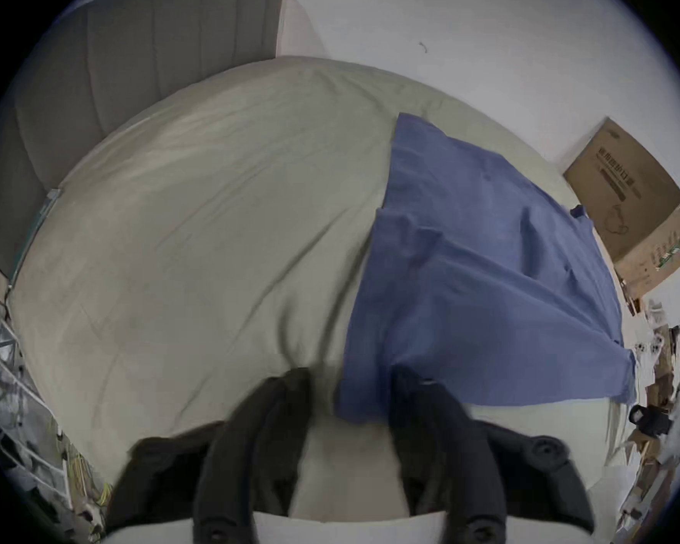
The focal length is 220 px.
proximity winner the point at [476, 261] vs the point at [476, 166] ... point at [476, 261]
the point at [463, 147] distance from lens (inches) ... 10.7
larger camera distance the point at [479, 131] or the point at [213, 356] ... point at [479, 131]
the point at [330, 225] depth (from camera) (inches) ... 6.0
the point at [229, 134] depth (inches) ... 7.8
